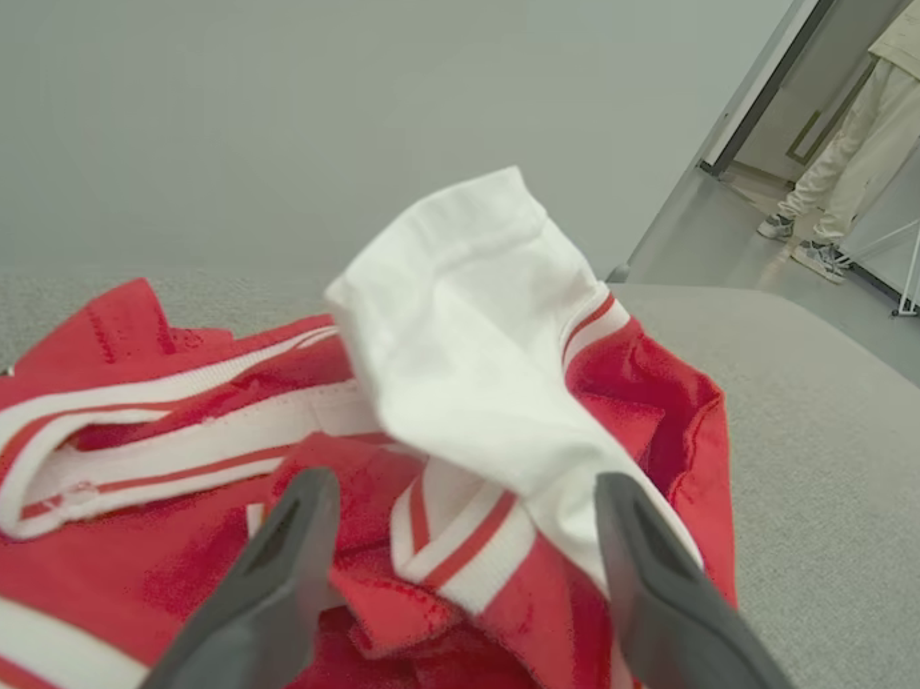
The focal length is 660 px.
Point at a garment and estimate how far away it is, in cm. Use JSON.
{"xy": [842, 185], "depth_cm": 283.1}
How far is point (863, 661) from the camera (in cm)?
32.3
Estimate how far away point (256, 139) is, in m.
0.590
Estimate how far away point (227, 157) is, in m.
0.589
